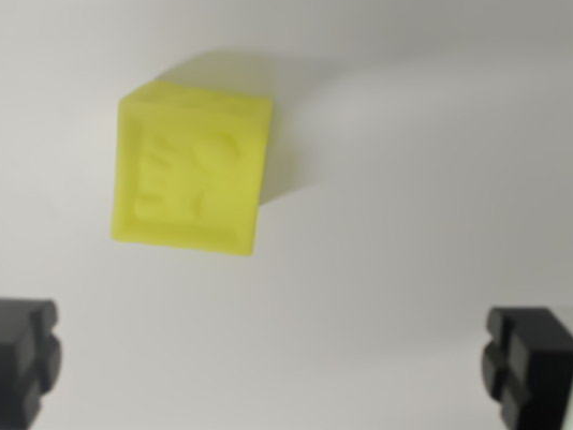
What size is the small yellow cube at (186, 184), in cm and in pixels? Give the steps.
Real size ≈ 6.9 cm
Edges: (179, 246), (197, 89)
Size in pixels = √((197 - 179)² + (246 - 89)²) = 158 px
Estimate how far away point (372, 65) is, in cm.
24.2
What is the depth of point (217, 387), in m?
0.291
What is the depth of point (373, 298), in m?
0.275
